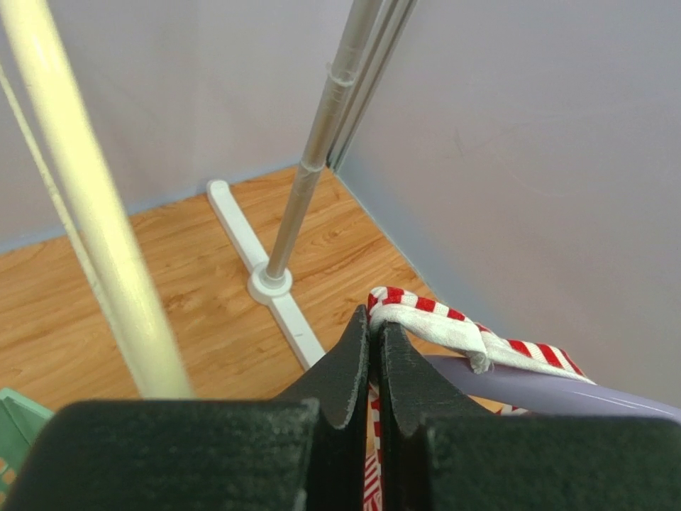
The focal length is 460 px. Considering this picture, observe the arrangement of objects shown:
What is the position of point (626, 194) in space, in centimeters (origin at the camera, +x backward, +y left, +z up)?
(-52.2, -34.1, 7.4)

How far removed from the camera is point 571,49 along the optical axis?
517mm

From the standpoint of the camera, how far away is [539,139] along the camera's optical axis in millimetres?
584

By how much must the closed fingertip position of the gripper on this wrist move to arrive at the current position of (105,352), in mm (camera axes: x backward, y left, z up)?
(-401, 281, -91)

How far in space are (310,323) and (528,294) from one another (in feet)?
1.07

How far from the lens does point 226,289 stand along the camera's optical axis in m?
0.65

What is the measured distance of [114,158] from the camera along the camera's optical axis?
0.58 metres

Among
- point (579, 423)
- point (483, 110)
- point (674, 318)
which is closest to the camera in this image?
point (579, 423)

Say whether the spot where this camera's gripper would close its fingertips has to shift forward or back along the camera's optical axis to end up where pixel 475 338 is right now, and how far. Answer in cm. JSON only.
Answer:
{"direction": "back", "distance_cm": 1.8}

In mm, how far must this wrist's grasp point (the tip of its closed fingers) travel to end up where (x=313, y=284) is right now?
553

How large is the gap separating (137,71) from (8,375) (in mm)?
348

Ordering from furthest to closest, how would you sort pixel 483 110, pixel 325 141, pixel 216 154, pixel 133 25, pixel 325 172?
pixel 325 172
pixel 216 154
pixel 483 110
pixel 133 25
pixel 325 141

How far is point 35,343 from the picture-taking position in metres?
0.53

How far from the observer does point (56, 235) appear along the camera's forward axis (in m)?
0.61

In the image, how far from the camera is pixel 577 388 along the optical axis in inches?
5.11

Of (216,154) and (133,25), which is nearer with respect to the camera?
(133,25)

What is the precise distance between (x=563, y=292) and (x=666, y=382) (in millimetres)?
170

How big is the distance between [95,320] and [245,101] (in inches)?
13.31

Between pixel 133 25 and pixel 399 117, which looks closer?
pixel 133 25

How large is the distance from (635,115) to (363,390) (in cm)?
55.2

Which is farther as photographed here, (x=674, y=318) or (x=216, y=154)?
(x=216, y=154)

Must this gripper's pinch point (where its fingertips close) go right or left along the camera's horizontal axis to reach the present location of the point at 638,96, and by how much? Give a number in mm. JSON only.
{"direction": "right", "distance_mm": 317}

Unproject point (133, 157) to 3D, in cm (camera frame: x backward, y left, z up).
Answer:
(-59.9, 25.9, 12.3)

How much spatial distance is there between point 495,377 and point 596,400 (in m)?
0.03

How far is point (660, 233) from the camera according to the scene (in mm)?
507

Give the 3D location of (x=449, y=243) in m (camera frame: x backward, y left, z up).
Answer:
(-0.758, -0.183, 0.021)

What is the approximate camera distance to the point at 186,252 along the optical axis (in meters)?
0.66
